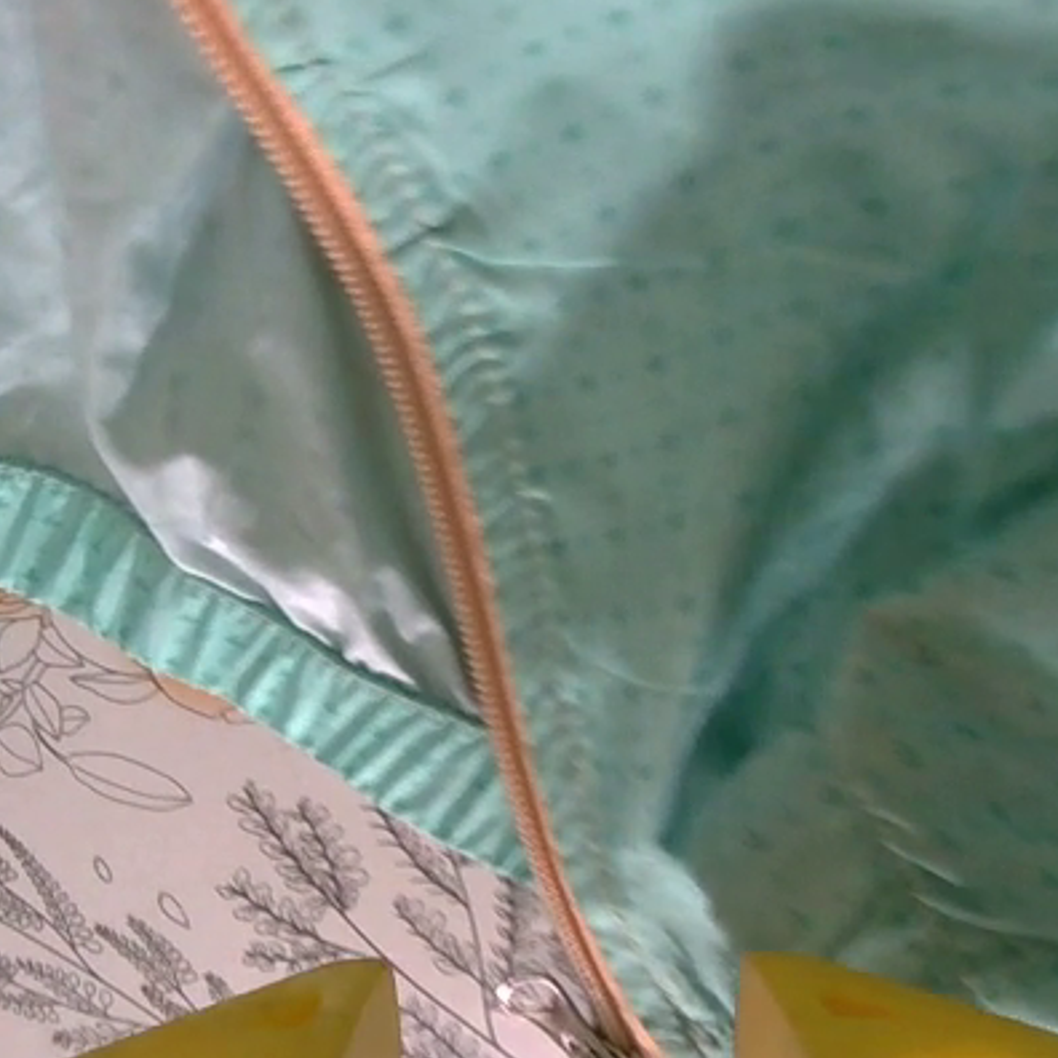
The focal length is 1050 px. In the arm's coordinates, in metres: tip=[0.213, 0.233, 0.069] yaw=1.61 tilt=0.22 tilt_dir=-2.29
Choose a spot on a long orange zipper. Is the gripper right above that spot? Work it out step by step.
Long orange zipper: pixel (324, 201)
Spot straight below the gripper: (613, 801)
Offset right in the image: about -0.032 m
Offset up in the image: about 0.072 m
Image right, in the arm's axes = (cos(yaw), sin(yaw)) = (cos(1.61), sin(1.61)) = (-0.039, 0.999)
Image up, in the arm's axes = (-sin(yaw), cos(yaw)) = (-0.999, -0.039)
Move = offset right * image right + offset up * image up = -0.032 * (-0.039, 0.999) + 0.072 * (-0.999, -0.039) = (-0.071, -0.035) m
New position = tip + move = (0.213, 0.233) + (-0.071, -0.035) = (0.142, 0.198) m
Length of the move = sqrt((-0.071)^2 + (-0.035)^2) = 0.079 m
Lined up (within 0.02 m)? 0.079 >= 0.02, so no
